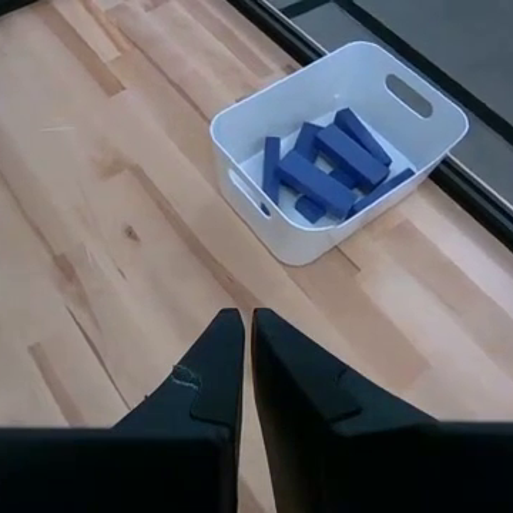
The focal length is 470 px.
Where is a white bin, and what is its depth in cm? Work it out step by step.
Pixel: (341, 83)
Edges: (235, 209), (421, 79)
Size in pixels = √((421 − 235)² + (209 − 79)²) = 227 px
Physical size ≈ 20.6 cm
Distance = focal length × physical size / size in pixels = 470 × 20.6 / 227 = 42.7 cm
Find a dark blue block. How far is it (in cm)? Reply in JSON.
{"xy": [349, 157], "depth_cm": 43.3}
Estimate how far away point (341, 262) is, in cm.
42.0
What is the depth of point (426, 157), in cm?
43.1
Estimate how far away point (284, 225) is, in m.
0.362
